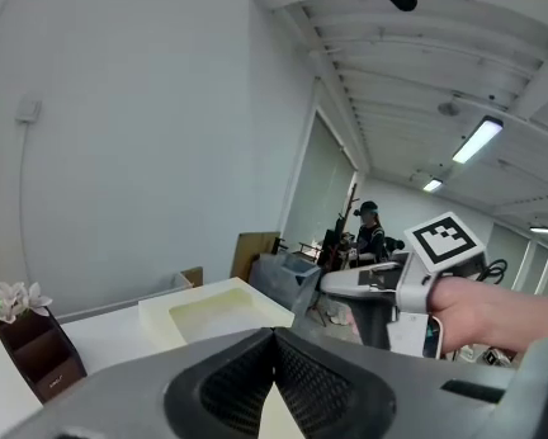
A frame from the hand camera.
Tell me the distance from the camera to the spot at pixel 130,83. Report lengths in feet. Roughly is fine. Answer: 2
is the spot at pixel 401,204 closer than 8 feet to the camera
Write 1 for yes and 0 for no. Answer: 0
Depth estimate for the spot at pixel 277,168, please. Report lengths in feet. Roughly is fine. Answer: 6
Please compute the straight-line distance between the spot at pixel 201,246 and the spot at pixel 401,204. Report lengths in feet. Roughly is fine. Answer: 17
